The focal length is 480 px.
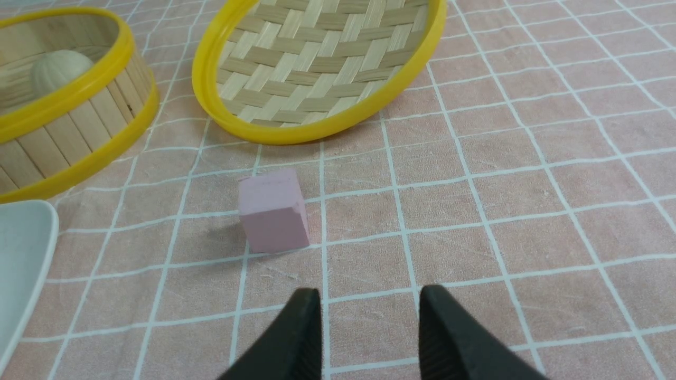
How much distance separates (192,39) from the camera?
0.529 metres

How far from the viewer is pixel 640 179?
0.287 m

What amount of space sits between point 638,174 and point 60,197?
1.291 feet

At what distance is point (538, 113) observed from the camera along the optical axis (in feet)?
1.142

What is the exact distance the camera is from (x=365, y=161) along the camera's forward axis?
1.090 feet

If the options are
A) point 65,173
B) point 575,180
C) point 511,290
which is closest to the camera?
point 511,290

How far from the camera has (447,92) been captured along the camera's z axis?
0.385 m

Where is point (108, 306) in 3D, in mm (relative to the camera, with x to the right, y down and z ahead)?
(-139, 62, 278)

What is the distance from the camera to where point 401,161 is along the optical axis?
0.328 m

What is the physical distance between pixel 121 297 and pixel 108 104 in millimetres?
165

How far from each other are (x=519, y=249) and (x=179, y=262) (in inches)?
7.85

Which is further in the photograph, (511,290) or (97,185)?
(97,185)

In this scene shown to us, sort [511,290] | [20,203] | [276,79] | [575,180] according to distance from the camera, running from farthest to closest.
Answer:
[276,79] > [20,203] > [575,180] > [511,290]

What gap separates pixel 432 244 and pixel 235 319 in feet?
0.382

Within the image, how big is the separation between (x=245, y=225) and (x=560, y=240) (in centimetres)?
17.4

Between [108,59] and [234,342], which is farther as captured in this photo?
[108,59]

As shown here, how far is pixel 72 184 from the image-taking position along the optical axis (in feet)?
1.192

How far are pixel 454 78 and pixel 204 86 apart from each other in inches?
8.43

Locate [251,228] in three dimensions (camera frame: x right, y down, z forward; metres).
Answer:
(-0.055, 0.017, 0.271)

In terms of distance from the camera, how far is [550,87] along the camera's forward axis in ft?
1.215

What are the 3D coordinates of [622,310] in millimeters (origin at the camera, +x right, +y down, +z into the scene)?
(130, 53, 228)

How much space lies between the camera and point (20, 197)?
0.348 meters

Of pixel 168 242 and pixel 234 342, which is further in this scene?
pixel 168 242
